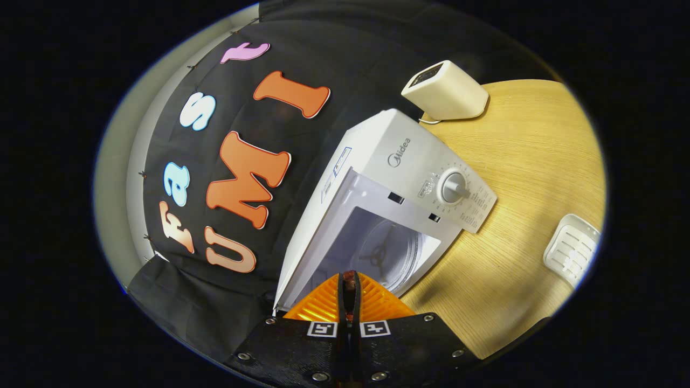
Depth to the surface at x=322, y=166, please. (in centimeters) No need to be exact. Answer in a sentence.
The surface at x=322, y=166 sits 65 centimeters from the camera.
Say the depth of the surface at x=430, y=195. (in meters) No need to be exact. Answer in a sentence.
The surface at x=430, y=195 sits 0.17 meters from the camera.
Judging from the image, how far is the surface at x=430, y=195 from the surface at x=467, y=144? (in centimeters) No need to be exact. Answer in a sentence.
distance from the surface at x=430, y=195 to the surface at x=467, y=144 is roughly 31 centimeters
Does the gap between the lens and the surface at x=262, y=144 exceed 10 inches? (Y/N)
Y
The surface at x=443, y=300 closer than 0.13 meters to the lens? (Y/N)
N
